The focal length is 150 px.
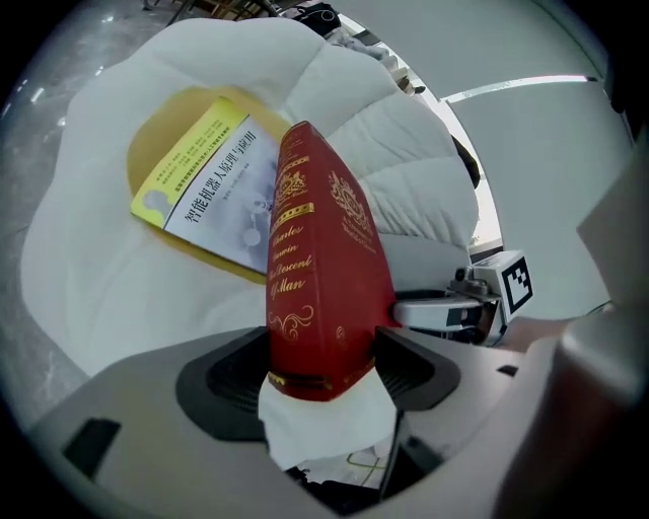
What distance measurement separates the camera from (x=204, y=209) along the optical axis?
13.6 centimetres

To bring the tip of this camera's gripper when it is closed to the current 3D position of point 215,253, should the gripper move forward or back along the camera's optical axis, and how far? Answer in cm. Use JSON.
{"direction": "forward", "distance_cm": 3.4}

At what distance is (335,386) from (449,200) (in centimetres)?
39.8

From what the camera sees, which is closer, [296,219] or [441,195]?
[296,219]

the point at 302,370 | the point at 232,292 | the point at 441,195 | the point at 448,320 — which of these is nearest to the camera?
the point at 302,370

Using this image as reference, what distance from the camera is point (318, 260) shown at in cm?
7.9

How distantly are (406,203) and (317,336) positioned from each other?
332mm

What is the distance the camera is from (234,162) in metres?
0.158

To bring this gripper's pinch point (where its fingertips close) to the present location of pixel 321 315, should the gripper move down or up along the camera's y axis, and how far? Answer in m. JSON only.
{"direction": "up", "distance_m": 0.026}

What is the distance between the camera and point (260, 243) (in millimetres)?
179

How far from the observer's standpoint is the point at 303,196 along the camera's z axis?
9.6 cm

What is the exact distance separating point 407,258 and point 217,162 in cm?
34.1

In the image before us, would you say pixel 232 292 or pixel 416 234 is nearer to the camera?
pixel 232 292

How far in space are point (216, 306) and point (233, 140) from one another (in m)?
0.205

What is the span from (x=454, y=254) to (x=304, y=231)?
1.179 ft

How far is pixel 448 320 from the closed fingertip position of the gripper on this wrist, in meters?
0.112

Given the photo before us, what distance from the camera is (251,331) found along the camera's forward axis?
0.070 metres

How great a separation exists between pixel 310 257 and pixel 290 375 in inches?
2.45

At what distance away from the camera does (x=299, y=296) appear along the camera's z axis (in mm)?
74

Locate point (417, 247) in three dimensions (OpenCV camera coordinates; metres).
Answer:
(0.189, -0.017, 0.284)

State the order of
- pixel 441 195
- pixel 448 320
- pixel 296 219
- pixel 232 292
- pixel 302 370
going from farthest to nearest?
pixel 441 195 > pixel 232 292 > pixel 448 320 > pixel 296 219 > pixel 302 370

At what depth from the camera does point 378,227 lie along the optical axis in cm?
32.7

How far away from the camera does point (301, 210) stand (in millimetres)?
93

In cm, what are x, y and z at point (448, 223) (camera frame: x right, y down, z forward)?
(27.2, -7.1, 27.8)

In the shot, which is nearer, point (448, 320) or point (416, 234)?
point (448, 320)

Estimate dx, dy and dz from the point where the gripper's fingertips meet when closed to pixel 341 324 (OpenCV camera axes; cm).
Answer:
(0.1, -1.8, -3.5)

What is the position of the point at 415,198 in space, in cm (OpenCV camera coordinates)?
(19.6, -12.6, 29.2)
